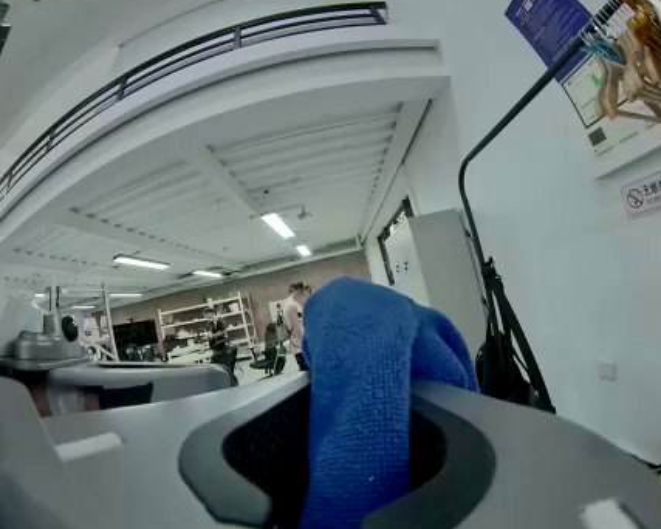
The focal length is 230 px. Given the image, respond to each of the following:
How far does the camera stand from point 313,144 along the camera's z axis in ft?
7.165

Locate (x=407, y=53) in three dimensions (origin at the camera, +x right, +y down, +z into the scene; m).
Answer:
(0.509, -1.455, 1.212)

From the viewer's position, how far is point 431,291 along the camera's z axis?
61.04 inches

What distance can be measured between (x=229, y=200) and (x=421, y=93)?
2513 millimetres

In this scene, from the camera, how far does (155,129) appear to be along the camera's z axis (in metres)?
1.225

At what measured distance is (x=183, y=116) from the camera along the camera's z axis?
4.000ft

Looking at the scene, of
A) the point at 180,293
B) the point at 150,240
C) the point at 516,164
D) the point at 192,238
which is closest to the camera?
the point at 516,164

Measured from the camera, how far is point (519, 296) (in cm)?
115.5

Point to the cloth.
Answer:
(359, 401)

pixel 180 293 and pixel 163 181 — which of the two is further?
pixel 180 293

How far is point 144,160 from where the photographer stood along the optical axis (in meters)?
1.385

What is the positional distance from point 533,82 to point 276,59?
1.409 m

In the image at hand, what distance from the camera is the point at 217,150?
1.879 metres

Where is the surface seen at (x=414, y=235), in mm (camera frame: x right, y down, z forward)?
(599, -205, 1602)

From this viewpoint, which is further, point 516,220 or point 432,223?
point 432,223

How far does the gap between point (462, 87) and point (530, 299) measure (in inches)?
54.17

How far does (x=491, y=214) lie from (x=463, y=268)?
45.3cm

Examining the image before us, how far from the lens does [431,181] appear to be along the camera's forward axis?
1.972 meters
